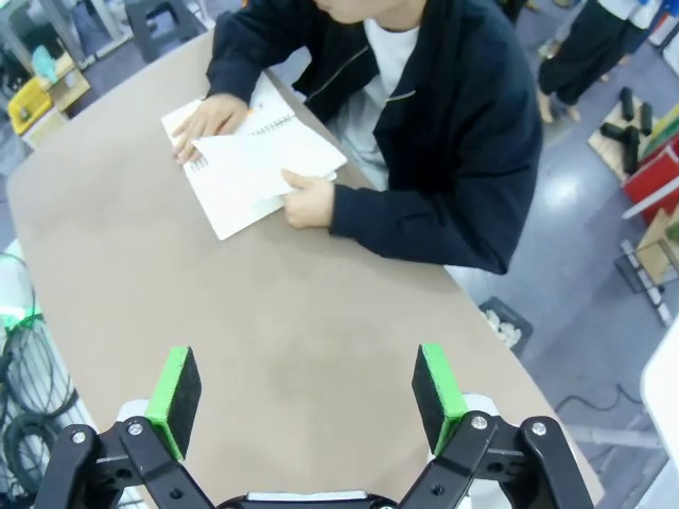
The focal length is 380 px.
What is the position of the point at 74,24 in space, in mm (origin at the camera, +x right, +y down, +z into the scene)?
(-1648, -1495, 1649)

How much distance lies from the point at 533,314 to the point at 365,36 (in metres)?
1.311

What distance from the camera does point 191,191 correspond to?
59.5 centimetres

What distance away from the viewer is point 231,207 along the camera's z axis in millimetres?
588

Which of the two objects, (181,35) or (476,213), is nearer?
(476,213)

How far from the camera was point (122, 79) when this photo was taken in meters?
1.697

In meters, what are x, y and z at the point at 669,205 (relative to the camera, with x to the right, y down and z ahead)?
(1.593, -0.289, 1.355)

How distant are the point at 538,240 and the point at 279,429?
4.795ft

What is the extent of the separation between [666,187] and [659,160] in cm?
16.4

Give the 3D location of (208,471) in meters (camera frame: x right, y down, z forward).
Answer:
(-0.190, 0.299, 0.483)

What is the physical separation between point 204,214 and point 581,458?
2.432 ft

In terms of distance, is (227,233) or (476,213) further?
(227,233)

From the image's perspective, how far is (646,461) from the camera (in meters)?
1.267

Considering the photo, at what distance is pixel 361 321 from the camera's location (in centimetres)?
54.7

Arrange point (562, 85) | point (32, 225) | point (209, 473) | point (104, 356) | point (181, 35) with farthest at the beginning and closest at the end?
point (181, 35)
point (562, 85)
point (32, 225)
point (104, 356)
point (209, 473)

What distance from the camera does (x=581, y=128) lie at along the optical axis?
1744 millimetres

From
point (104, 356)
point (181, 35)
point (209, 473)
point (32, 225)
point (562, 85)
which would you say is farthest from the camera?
point (181, 35)

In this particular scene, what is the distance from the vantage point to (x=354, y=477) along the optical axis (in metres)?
0.488

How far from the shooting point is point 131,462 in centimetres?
8.1

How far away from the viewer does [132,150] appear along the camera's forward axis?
0.617 meters

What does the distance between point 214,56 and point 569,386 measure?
1.674 m

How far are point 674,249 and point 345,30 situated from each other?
1.576 m

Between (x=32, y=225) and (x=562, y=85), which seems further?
(x=562, y=85)
